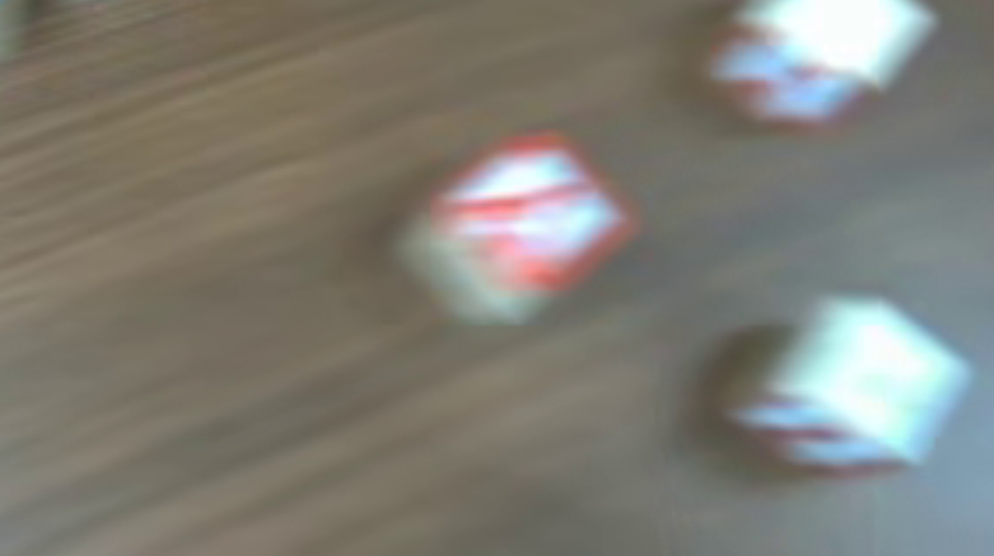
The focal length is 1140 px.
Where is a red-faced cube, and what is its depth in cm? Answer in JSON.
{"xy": [845, 407], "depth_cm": 25.8}
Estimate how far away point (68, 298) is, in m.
0.26
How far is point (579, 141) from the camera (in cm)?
29.6
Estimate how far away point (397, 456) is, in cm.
26.6
